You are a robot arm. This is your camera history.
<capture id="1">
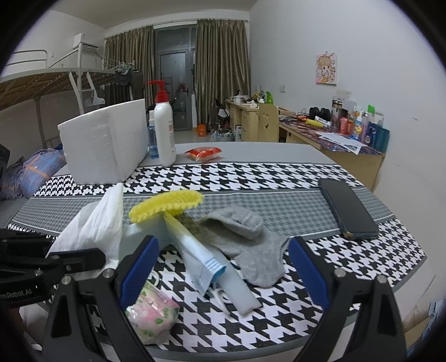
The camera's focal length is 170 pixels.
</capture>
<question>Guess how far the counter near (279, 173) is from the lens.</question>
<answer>approx. 356 mm</answer>
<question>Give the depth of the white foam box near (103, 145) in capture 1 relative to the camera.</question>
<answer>approx. 264 mm</answer>
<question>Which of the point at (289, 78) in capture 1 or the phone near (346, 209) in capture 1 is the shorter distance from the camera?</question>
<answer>the phone near (346, 209) in capture 1</answer>
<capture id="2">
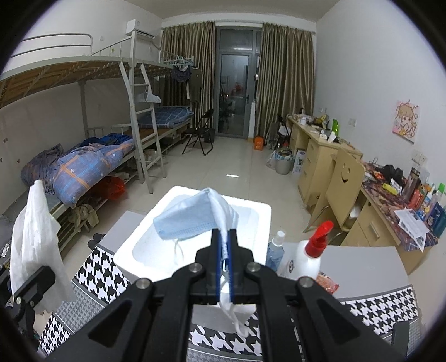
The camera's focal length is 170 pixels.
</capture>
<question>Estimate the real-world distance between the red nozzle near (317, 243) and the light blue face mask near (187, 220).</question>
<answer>approx. 167 mm</answer>
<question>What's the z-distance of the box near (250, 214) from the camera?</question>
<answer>approx. 269 mm</answer>
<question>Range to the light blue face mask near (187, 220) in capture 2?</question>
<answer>approx. 178 mm</answer>
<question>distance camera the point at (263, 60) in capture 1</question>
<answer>approx. 2277 mm</answer>
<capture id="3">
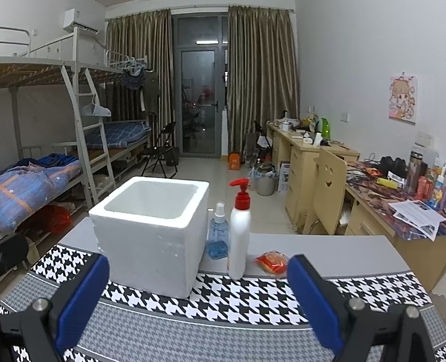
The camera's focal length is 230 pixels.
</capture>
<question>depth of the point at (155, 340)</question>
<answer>approx. 281 mm</answer>
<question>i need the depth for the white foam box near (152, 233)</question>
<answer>approx. 321 mm</answer>
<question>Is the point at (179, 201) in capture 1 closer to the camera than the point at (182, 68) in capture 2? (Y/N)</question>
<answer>Y</answer>
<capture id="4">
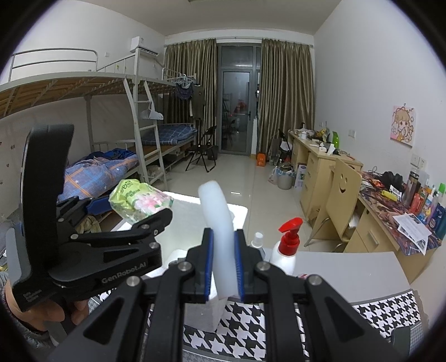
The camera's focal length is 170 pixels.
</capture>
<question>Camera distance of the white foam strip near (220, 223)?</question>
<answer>approx. 126 mm</answer>
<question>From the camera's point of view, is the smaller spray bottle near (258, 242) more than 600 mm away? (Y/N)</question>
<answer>N</answer>
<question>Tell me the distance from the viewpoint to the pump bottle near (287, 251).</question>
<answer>approx. 210 mm</answer>
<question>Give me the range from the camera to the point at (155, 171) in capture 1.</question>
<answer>approx. 358 mm</answer>
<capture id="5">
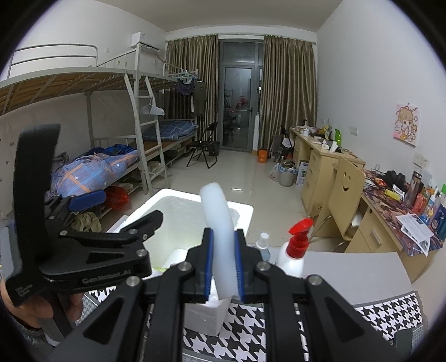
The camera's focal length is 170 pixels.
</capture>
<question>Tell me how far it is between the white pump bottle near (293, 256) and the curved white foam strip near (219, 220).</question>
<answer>approx. 131 mm</answer>
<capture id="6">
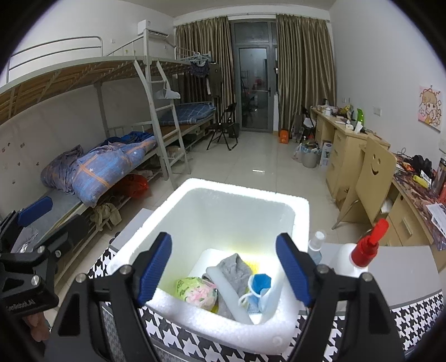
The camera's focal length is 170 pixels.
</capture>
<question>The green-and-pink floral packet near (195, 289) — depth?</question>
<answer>approx. 202 mm</answer>
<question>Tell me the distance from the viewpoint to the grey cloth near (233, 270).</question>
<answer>approx. 215 mm</answer>
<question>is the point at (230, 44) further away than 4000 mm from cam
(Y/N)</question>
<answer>N</answer>
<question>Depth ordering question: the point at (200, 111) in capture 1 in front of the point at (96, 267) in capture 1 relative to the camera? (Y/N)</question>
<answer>N</answer>
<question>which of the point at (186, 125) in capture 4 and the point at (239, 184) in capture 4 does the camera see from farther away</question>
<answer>the point at (186, 125) in capture 4</answer>
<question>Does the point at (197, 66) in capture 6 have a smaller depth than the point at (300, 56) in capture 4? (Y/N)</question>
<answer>Y</answer>
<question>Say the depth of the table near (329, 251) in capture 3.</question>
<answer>approx. 515 mm</answer>
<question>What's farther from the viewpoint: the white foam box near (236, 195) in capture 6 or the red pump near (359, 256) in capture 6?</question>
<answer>the white foam box</answer>
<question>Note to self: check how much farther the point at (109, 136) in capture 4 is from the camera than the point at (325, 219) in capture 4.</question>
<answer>approx. 1027 mm</answer>
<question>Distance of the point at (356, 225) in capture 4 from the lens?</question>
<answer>approx. 766 mm</answer>
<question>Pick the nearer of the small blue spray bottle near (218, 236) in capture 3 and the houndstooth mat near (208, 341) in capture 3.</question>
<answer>the houndstooth mat</answer>
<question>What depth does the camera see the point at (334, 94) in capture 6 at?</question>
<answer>approx. 2418 mm</answer>
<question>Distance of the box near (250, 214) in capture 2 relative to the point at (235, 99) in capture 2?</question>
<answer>approx. 3683 mm</answer>
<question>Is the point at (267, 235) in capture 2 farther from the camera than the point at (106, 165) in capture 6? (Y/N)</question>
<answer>N</answer>
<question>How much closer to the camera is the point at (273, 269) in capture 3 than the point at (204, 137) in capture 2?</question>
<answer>2780 mm</answer>
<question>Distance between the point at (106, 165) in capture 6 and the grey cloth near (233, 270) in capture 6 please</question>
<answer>approx. 1202 mm</answer>
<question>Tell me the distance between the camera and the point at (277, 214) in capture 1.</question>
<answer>approx. 244 mm</answer>
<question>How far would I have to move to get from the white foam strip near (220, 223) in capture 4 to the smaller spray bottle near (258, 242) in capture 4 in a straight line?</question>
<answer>approx. 182 mm</answer>
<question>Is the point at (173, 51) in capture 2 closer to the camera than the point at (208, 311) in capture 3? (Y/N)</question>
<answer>N</answer>
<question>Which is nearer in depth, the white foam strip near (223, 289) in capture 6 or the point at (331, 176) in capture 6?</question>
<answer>the white foam strip near (223, 289) in capture 6</answer>
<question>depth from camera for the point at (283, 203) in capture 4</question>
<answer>approx. 2058 mm</answer>
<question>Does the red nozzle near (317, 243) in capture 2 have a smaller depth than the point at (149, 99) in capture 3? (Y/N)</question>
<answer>Y</answer>
